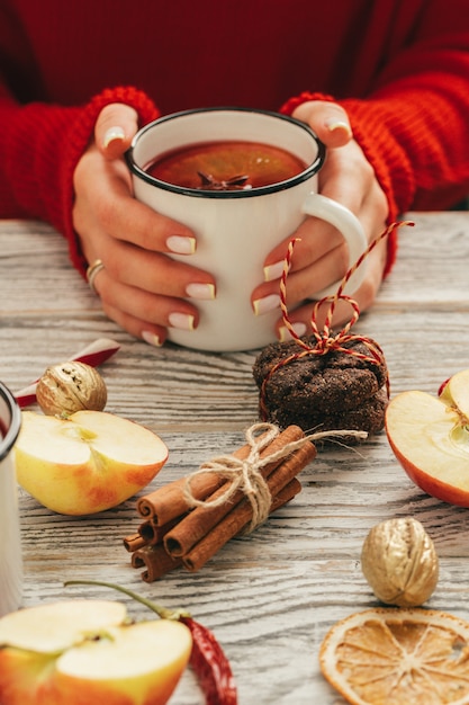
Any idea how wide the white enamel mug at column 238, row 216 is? 9.4 cm
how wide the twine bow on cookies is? 5.3 cm
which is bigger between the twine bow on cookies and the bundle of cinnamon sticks the twine bow on cookies
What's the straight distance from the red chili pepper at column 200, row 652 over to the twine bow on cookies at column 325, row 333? 16.8 cm
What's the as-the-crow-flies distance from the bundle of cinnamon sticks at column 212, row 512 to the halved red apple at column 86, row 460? 5.4 cm
